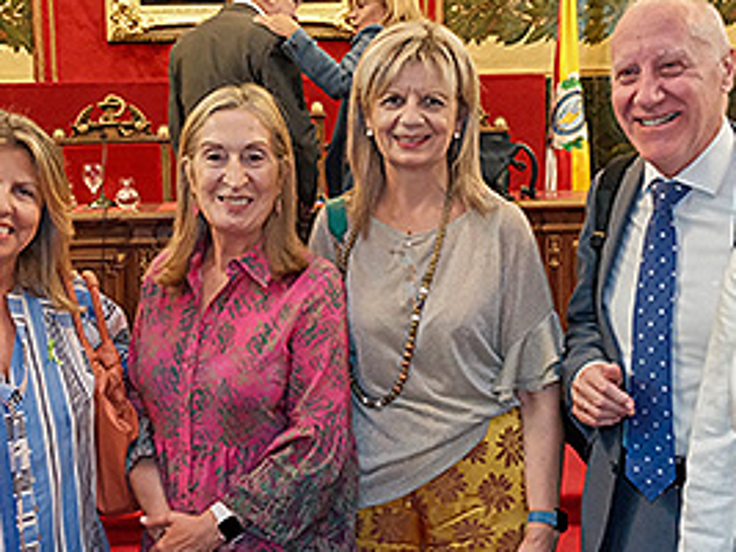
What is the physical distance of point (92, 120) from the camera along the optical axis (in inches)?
257

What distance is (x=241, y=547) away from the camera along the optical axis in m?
2.24

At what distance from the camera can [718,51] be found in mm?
2149

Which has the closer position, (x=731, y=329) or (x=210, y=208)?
(x=731, y=329)

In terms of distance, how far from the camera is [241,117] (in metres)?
2.29

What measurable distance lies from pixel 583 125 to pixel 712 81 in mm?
5581

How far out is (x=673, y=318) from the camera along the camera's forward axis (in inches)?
83.2

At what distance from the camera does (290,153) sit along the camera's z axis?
2.39 metres

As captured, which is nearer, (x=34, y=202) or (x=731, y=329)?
(x=731, y=329)

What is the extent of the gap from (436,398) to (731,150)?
0.72 m

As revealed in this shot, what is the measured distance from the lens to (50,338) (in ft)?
7.50

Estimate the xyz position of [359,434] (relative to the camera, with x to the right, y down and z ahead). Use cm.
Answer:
(-2, 32, 230)

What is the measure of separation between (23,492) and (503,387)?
95 centimetres

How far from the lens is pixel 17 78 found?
8302 mm

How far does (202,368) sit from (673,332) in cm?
90

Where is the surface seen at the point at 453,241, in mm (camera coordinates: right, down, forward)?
(171, -68, 2329)

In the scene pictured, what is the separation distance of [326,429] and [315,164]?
317 cm

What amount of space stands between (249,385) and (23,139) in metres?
0.65

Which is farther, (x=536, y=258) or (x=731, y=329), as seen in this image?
(x=536, y=258)

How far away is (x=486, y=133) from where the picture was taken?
188 inches

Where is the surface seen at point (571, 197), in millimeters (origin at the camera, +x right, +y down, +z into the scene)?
(1084, -415, 6214)
